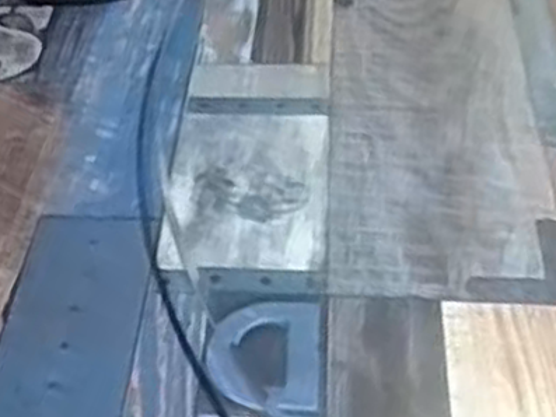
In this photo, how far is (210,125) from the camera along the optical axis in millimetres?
689

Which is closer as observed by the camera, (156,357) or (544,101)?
(156,357)

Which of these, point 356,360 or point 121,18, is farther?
point 121,18

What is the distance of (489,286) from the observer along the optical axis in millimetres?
576

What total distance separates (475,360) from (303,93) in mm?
251

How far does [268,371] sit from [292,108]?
0.229 meters

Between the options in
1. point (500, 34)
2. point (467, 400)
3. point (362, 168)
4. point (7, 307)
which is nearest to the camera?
point (467, 400)

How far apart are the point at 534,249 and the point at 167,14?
356 mm

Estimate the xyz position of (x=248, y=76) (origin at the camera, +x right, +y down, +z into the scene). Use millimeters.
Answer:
(-21, -95, 731)

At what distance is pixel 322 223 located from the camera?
615mm

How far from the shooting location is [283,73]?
2.400 ft

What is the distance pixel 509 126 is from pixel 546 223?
0.092m

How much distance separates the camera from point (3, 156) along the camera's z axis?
679mm

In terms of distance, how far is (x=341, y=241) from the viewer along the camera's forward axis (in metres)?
0.604

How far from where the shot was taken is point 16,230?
62.3 cm

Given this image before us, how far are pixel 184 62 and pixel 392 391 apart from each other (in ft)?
1.073

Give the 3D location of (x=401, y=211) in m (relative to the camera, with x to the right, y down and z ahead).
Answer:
(0.073, 0.002, 0.621)

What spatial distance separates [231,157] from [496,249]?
0.176 meters

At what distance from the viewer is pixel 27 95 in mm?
729

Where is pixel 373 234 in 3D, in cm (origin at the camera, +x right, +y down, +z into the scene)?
(5.5, 1.5, 60.7)

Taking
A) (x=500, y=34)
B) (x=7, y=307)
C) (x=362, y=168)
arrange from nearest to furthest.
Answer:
(x=7, y=307) < (x=362, y=168) < (x=500, y=34)

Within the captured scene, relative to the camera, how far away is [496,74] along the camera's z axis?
0.724 meters

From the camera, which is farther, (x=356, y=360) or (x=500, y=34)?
(x=500, y=34)
